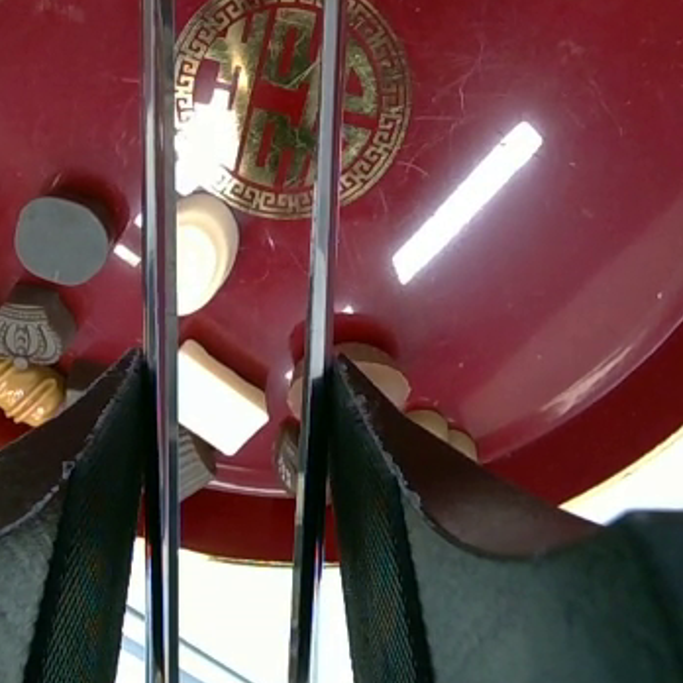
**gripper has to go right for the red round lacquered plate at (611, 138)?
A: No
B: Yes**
B: Yes

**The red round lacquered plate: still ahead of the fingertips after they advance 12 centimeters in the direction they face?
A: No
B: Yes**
A: No

